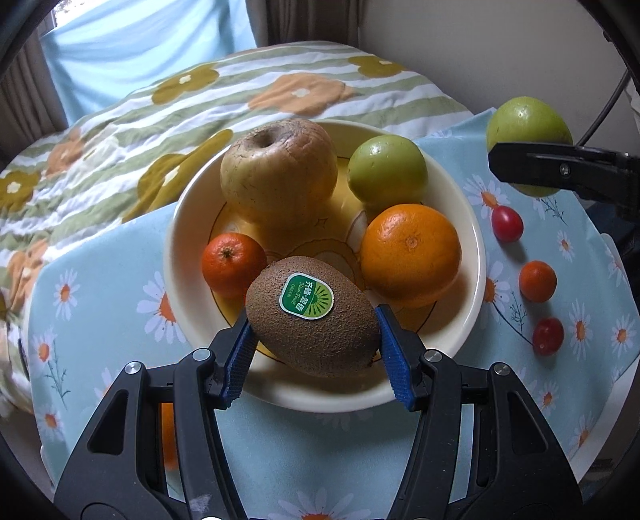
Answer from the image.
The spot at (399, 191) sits 14.1 centimeters from the camera.
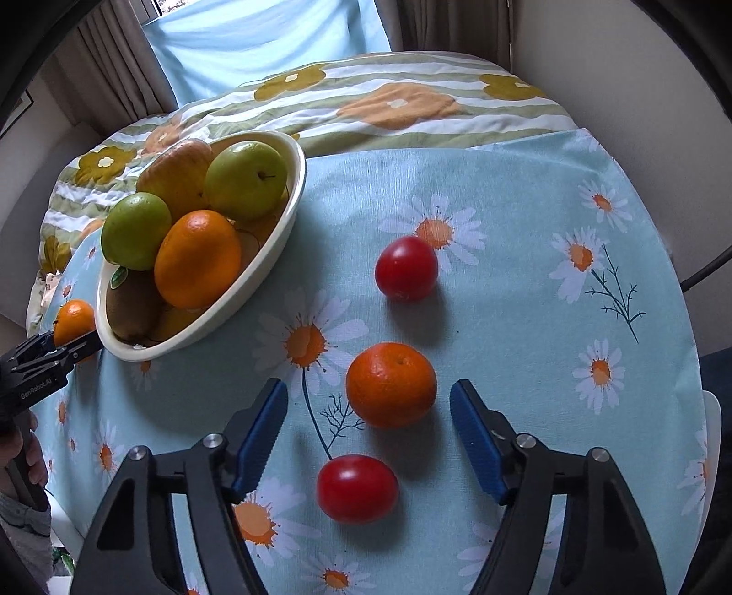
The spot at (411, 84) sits 56.5 centimeters from the camera.
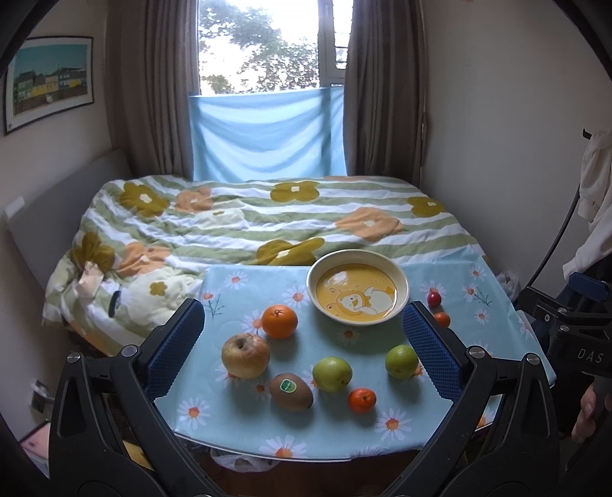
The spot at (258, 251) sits 87.9 centimeters from the camera.
